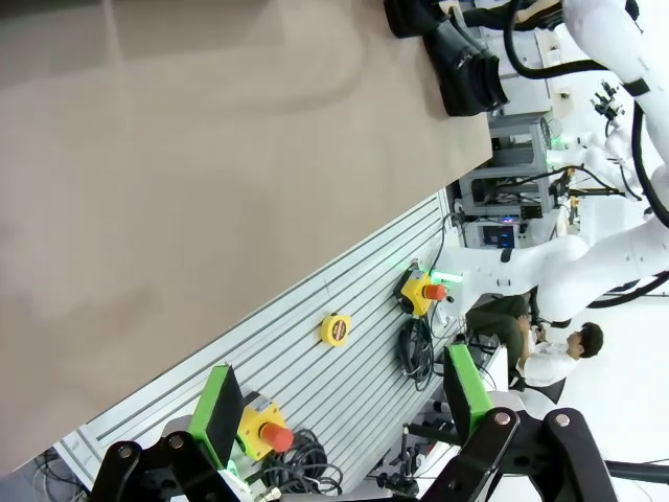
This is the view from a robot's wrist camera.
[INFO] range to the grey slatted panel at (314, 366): 27.3 in
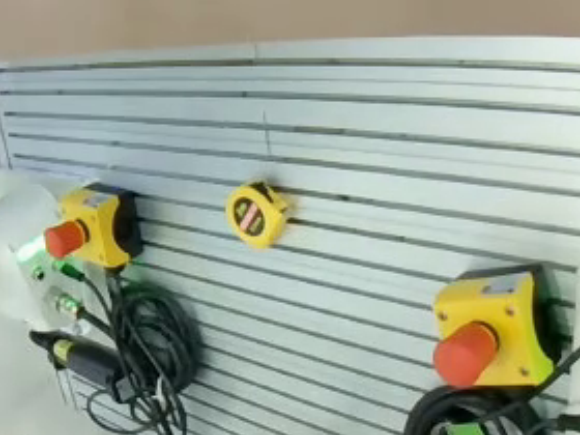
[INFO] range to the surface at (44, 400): 80.1 in
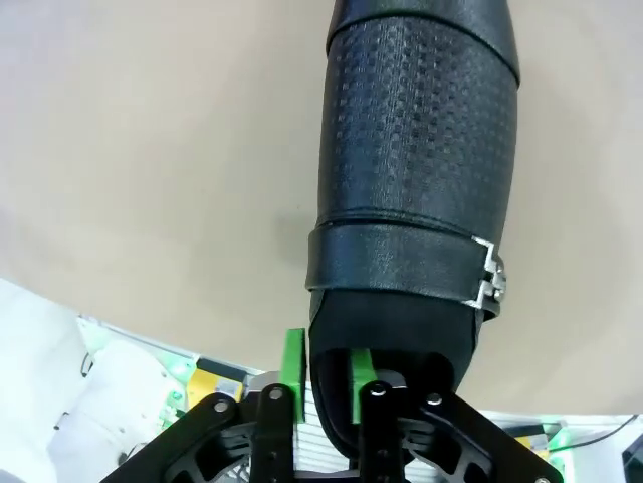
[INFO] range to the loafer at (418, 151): 4.3 in
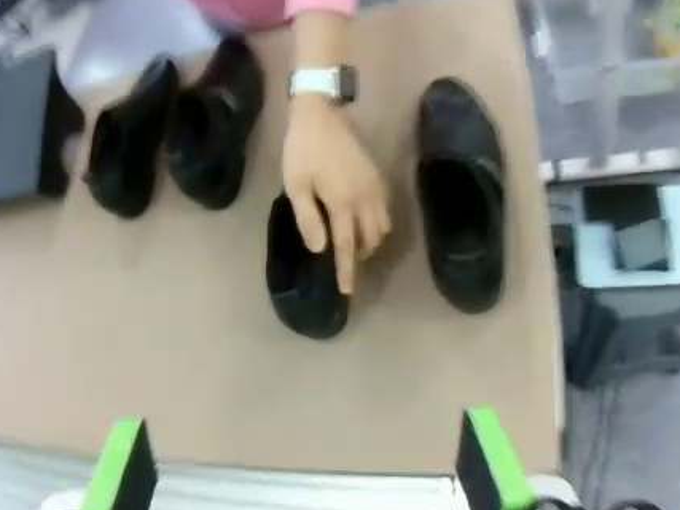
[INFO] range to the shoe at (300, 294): 20.8 in
